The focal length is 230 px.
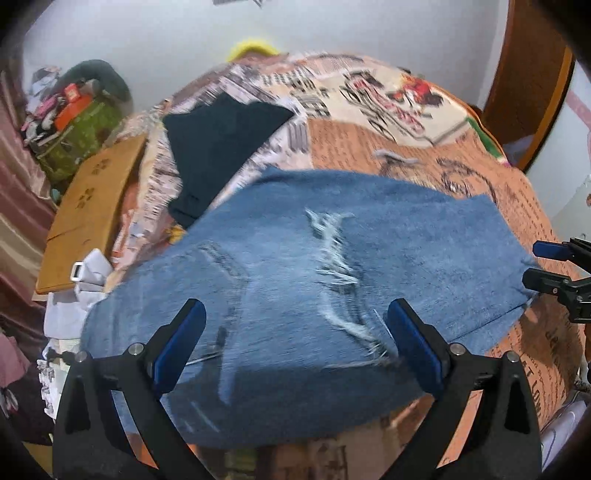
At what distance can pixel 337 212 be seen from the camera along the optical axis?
0.668 feet

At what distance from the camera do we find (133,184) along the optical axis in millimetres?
466

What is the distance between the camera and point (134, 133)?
0.596 meters

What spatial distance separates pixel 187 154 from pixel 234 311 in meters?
0.360

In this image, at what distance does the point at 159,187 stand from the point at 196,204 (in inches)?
4.61

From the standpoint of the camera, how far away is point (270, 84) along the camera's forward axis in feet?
1.689

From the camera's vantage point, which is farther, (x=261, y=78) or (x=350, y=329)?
(x=261, y=78)

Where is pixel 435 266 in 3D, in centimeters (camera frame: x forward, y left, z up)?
(16.3, -11.6, -2.3)

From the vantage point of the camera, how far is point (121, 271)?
26.5 cm

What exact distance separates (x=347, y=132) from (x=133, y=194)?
0.496 metres

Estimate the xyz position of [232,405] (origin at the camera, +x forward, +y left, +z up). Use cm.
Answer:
(10.4, 3.8, -10.0)

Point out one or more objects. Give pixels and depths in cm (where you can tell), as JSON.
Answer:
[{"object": "green bag", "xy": [74, 137]}, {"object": "wooden door", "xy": [528, 74]}, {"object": "wooden board", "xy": [92, 207]}, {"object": "dark folded garment", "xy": [222, 148], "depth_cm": 37.5}]

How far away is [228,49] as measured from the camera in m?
0.962

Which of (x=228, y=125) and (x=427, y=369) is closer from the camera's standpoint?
(x=427, y=369)

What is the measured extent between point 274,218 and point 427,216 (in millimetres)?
161

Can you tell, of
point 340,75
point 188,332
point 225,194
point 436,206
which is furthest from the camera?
point 340,75

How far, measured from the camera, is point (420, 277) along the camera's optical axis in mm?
154

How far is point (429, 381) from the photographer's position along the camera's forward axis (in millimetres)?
59
